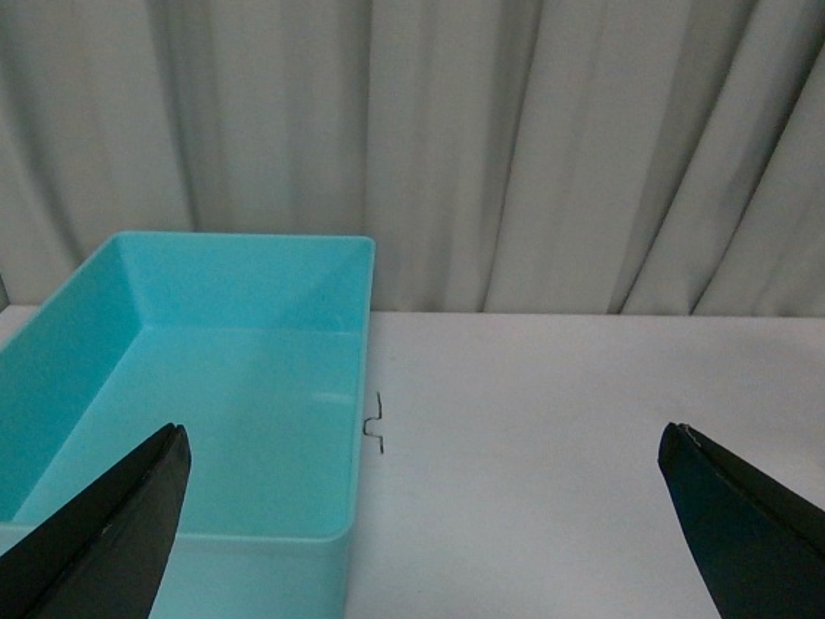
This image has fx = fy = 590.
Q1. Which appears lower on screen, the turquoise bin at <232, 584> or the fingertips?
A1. the turquoise bin at <232, 584>

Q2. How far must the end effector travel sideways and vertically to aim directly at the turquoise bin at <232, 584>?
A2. left: 7.2 cm and down: 19.0 cm

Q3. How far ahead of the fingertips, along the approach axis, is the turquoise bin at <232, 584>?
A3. 10.1 cm

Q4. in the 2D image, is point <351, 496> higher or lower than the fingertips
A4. lower

